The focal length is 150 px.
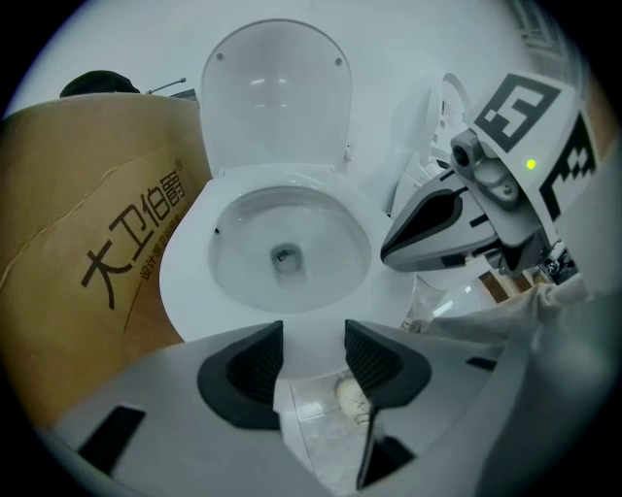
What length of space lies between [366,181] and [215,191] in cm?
70.0

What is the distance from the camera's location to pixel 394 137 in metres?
0.549

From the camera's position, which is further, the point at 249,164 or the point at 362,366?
the point at 249,164

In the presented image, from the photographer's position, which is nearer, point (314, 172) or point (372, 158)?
point (314, 172)

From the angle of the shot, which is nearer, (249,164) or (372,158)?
(249,164)

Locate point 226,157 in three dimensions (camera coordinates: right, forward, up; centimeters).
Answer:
(-21.1, 30.1, 22.5)

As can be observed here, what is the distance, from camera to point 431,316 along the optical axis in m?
0.484

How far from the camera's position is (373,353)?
6.2 cm

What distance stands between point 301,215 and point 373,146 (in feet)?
1.703

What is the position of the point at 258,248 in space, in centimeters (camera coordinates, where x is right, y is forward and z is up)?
(-15.4, 40.6, 0.0)

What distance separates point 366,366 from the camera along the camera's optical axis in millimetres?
66

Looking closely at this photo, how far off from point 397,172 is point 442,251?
83.3 centimetres

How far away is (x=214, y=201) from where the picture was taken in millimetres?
248

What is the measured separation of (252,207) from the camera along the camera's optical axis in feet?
1.150

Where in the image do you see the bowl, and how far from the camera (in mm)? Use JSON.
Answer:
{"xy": [282, 253], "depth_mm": 499}

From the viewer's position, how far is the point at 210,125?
0.785 ft

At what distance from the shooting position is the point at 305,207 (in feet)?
1.327

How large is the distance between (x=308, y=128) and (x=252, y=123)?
137mm
